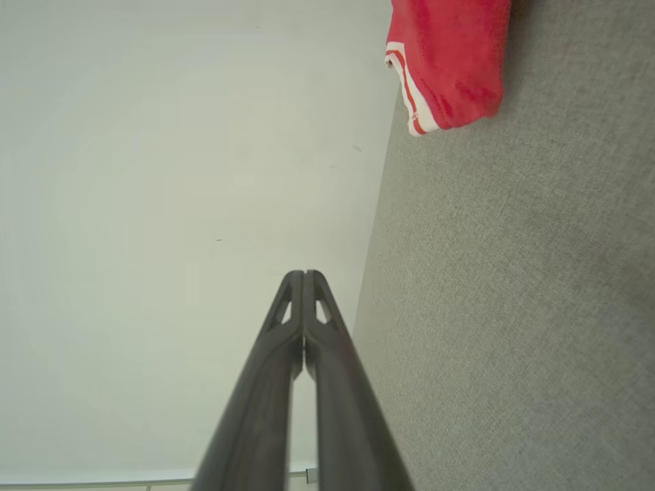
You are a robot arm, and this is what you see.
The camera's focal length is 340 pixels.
<question>How far is the surface at (73, 333) from me, looking through this camera?</question>
<answer>0.616 meters</answer>
<question>Which one is closer up, the surface at (114, 347) or the surface at (1, 80)?</question>
<answer>the surface at (1, 80)</answer>
<question>Depth order question: does the surface at (424, 230) come after the surface at (21, 320) going away from the camera? True or false?</question>
<answer>false</answer>
